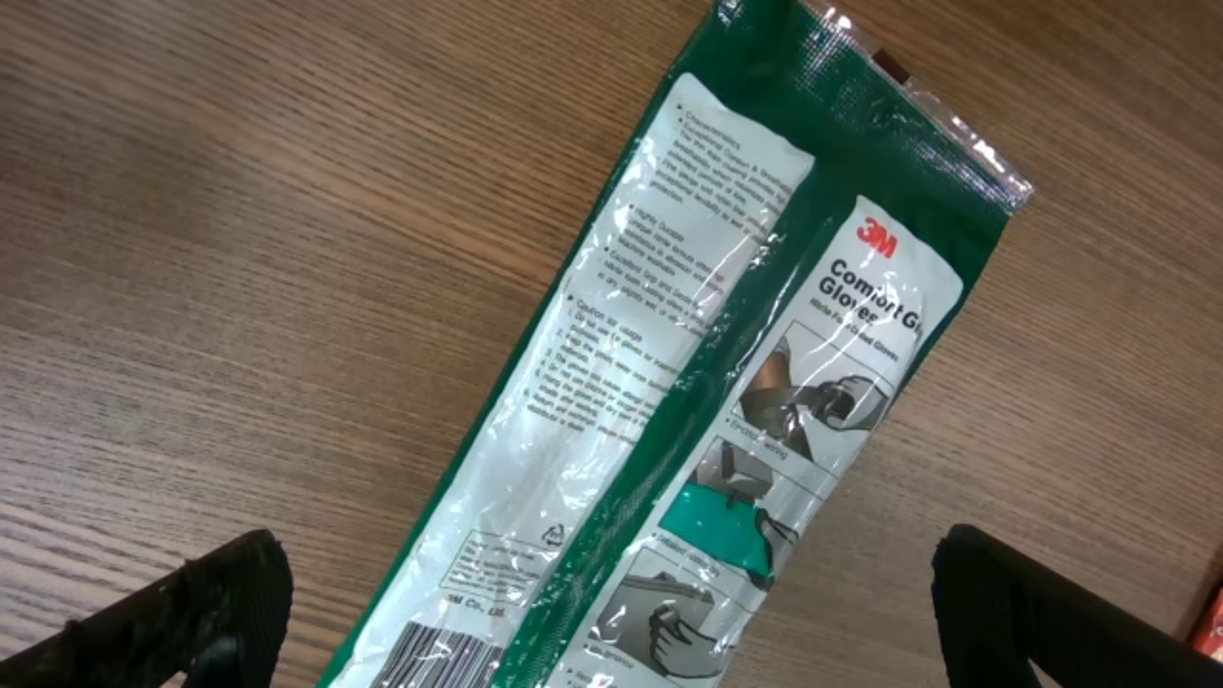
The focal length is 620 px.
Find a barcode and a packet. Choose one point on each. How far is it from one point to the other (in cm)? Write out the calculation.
Barcode: pixel (440, 658), depth ≈ 20.5 cm
Packet: pixel (809, 201), depth ≈ 20.2 cm
Offset in the image plane ≈ 19.4 cm
Depth offset = 20.5 - 20.2 = 0.3 cm
Total distance = √(offset in the image plane² + depth offset²) = √(19.4² + 0.3²) = 19.4 cm
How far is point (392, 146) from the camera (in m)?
0.189
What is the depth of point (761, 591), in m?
0.222
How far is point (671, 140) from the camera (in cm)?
19.1
